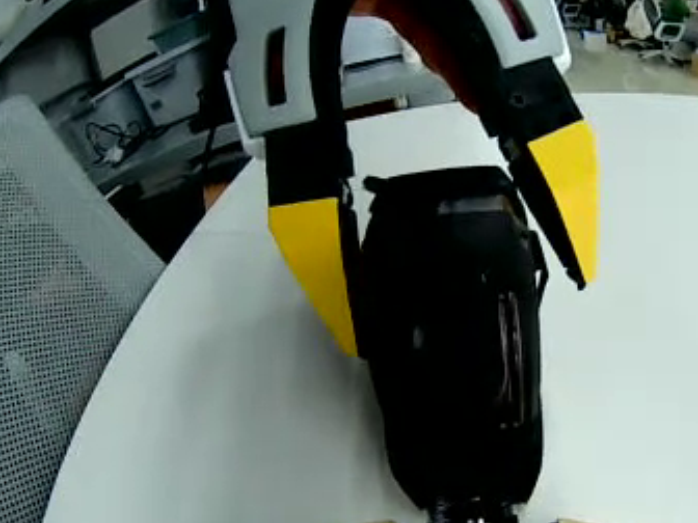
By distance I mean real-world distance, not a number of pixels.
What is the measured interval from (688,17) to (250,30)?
5.552 metres

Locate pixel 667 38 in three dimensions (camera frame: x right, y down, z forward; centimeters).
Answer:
(334.2, -275.5, 359.2)

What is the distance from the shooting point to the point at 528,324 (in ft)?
0.325

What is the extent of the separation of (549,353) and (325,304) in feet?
0.313

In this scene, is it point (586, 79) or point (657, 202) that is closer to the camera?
point (657, 202)

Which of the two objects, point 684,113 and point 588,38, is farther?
point 588,38

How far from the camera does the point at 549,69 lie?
11.0cm

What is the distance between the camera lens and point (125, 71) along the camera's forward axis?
1.275m

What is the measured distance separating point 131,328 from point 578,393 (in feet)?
0.878

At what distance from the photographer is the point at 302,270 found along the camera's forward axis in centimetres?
13.0

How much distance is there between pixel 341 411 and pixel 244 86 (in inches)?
4.88

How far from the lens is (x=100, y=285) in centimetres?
29.3

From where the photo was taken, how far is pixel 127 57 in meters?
2.362

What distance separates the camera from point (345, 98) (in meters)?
0.951

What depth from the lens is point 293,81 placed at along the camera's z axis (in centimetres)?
12.1

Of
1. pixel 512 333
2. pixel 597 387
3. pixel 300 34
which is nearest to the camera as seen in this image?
pixel 512 333

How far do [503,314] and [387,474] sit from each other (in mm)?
78

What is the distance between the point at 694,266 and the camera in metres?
0.175

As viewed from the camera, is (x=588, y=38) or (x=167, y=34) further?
(x=588, y=38)

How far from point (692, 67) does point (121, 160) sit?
191.06 inches

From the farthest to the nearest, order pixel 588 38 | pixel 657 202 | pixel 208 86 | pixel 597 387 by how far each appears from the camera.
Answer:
pixel 588 38, pixel 208 86, pixel 657 202, pixel 597 387

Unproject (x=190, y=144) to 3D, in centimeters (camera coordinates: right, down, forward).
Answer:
(-42.4, -30.7, 107.3)

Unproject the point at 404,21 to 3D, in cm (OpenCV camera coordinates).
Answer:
(1.4, -8.3, 13.6)
